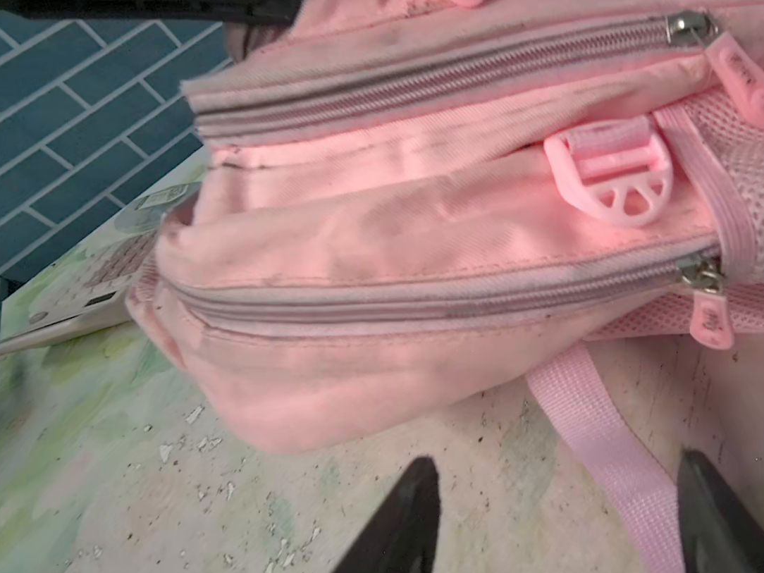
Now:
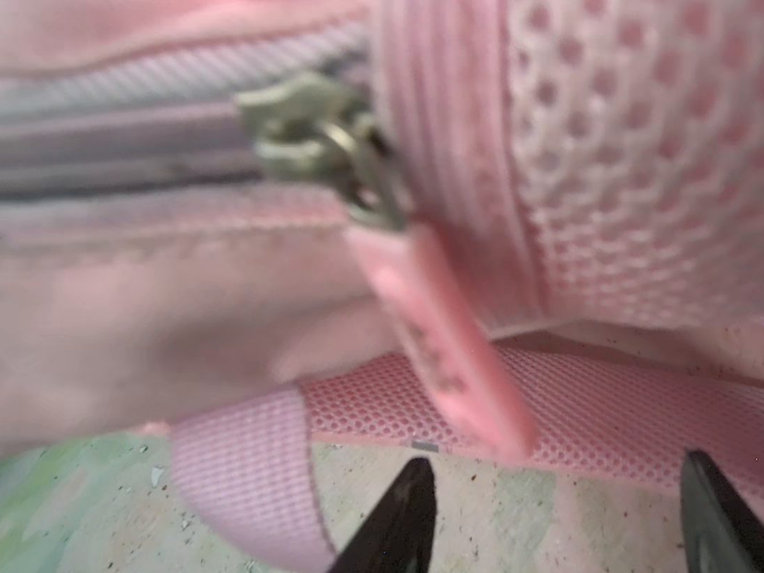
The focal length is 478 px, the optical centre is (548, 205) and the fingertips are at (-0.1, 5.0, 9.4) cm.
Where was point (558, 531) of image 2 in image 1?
[560, 482]
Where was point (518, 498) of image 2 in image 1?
[523, 455]
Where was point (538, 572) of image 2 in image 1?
[545, 517]
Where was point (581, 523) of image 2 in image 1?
[581, 473]
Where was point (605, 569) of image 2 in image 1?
[603, 511]
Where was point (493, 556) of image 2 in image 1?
[502, 506]
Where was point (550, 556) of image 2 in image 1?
[554, 503]
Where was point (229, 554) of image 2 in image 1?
[250, 519]
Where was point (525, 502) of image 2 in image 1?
[529, 459]
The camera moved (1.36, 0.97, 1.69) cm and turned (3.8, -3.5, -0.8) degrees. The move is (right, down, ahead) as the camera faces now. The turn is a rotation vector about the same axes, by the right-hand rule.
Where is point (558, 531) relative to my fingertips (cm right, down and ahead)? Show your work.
Match in image 1: (560, 482)
Lens distortion: small
Corrected for the turn = (560, 482) rotated by (-3.8, 3.5, 0.8) degrees = (586, 527)
Disparity in x = 586 − 558 = 28 px
Pixels from centre = 586 − 548 = 38 px
Depth = (focal length × move right − pixels from centre × move ahead) / disparity = (478 × 1.36 − 38 × 1.69) / 28 = (650.08 − 64.22) / 28 = 585.86 / 28 = 20.9 cm
Right of the camera ≈ 0.4 cm
Down from the camera ≈ 13.4 cm
From the fingertips = (right, down, depth) − fingertips = (0.4, 13.4, 20.9) − (-0.1, 5.0, 9.4) = (0.5, 8.4, 11.5) cm
Would closing now pinch that exact spot? no
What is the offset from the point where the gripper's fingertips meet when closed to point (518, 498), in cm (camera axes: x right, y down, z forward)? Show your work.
Match in image 1: (523, 455)
Lens distortion: small
Corrected for the turn = (523, 455) rotated by (-3.8, 3.5, 0.8) degrees = (548, 496)
Disparity in x = 548 − 518 = 30 px
Pixels from centre = 548 − 548 = 0 px
Depth = (focal length × move right − pixels from centre × move ahead) / disparity = (478 × 1.36 − 0 × 1.69) / 30 = (650.08 − 0) / 30 = 650.08 / 30 = 21.7 cm
Right of the camera ≈ -1.4 cm
Down from the camera ≈ 12.5 cm
From the fingertips = (right, down, depth) − fingertips = (-1.4, 12.5, 21.7) − (-0.1, 5.0, 9.4) = (-1.3, 7.5, 12.3) cm
Would closing now pinch that exact spot? no
